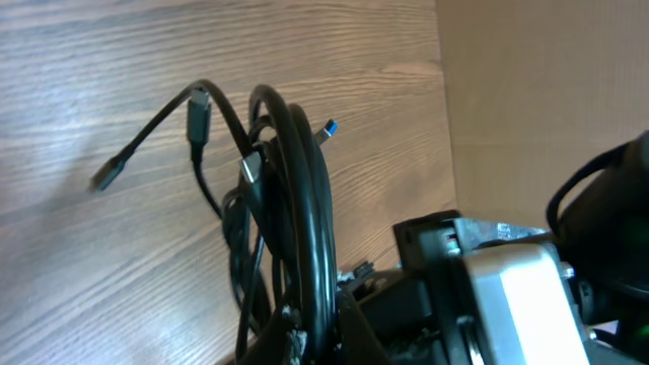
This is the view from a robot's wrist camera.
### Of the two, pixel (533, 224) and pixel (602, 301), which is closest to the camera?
pixel (602, 301)

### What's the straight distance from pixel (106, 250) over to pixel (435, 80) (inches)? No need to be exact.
around 30 inches

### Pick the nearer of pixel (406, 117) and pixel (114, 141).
pixel (114, 141)

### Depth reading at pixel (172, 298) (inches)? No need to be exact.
around 16 inches

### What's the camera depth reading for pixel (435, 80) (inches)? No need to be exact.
around 32 inches

